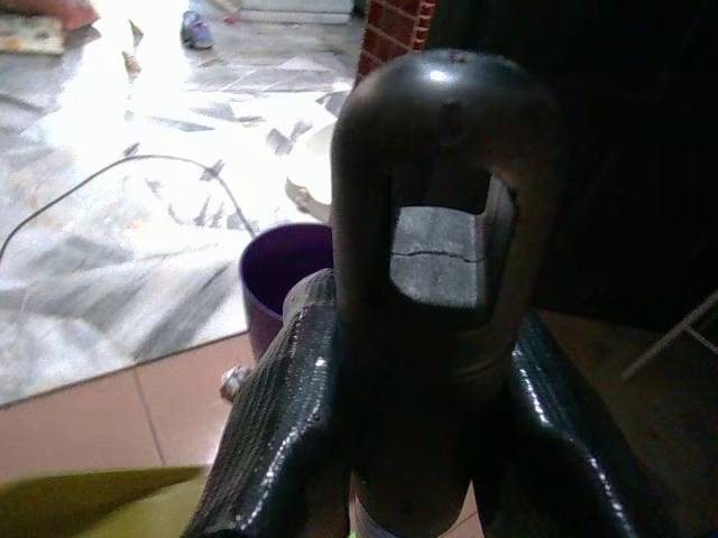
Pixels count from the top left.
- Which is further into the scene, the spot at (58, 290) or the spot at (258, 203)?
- The spot at (258, 203), by depth.
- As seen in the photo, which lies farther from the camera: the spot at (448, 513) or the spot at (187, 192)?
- My answer is the spot at (187, 192).
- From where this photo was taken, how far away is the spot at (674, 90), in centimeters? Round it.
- Looks like 88 centimeters.
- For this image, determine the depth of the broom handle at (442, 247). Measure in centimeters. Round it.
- About 7 centimeters from the camera.
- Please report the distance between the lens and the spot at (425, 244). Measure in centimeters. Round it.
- It's about 7 centimeters away.
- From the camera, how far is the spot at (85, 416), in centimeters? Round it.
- 85 centimeters or so.
